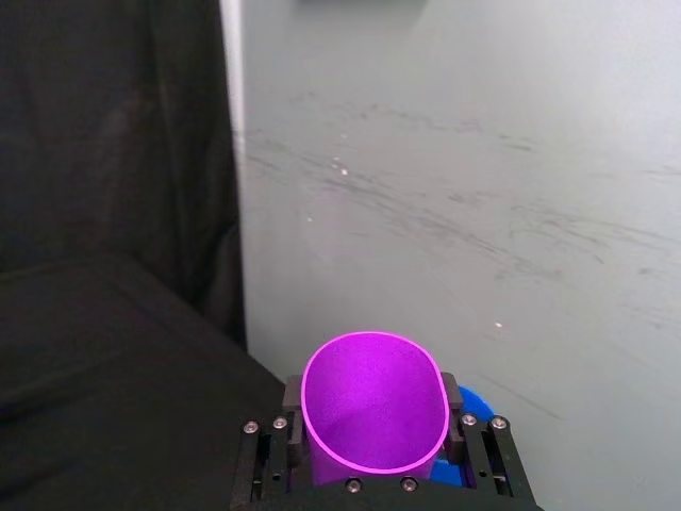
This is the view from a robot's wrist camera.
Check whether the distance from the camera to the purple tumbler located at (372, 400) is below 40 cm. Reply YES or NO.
YES
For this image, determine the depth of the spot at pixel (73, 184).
It's about 70.6 cm away.
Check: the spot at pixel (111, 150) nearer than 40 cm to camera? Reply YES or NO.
NO
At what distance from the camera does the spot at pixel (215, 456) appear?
40.2 cm.
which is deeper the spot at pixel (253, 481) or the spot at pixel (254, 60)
I think the spot at pixel (254, 60).
